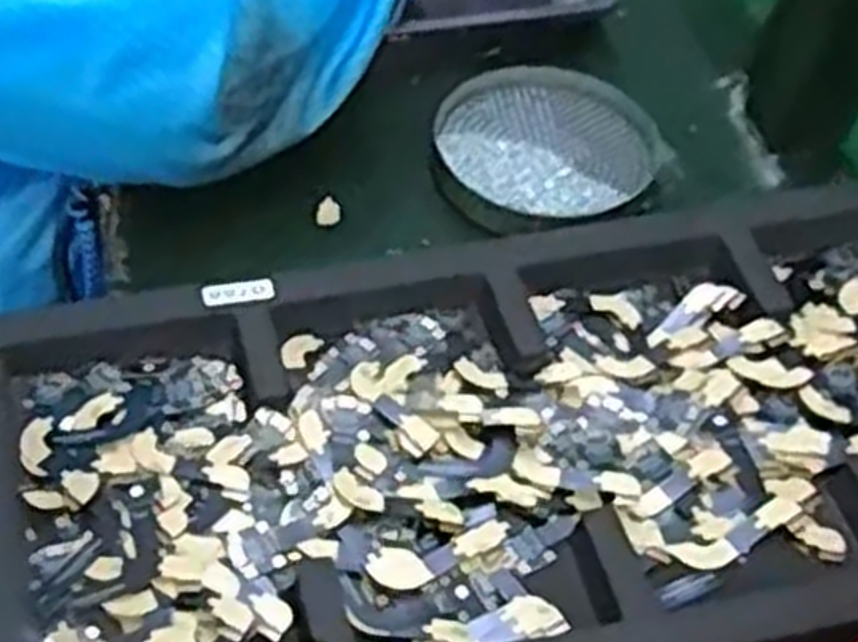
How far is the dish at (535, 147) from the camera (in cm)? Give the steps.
Edges: (431, 147), (667, 147)
Actual size ≈ 12.4 cm
Apparent size = 667 - 431 = 236 px
Focal length ≈ 1180 px
Distance from the camera = focal length × actual size / apparent size = 1180 × 12.4 / 236 = 62.0 cm
